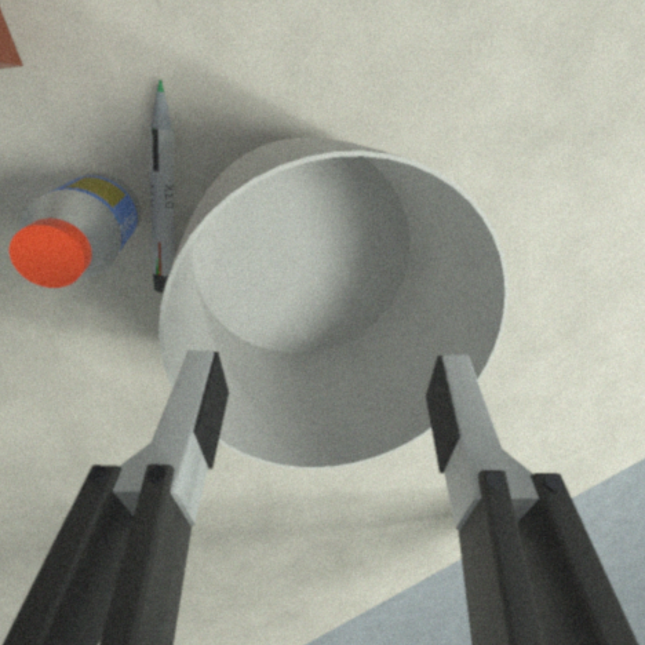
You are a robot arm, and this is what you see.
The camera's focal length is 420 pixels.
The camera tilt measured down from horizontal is 60 degrees.
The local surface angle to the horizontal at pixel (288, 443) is 90 degrees.
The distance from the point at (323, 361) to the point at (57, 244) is 21.2 cm.
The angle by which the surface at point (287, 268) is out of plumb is 90 degrees.
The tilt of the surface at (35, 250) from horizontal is 0 degrees.
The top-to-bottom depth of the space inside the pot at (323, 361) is 12.6 cm.
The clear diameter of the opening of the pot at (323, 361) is 17.6 cm.
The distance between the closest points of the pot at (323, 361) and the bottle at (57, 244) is 3.0 cm.
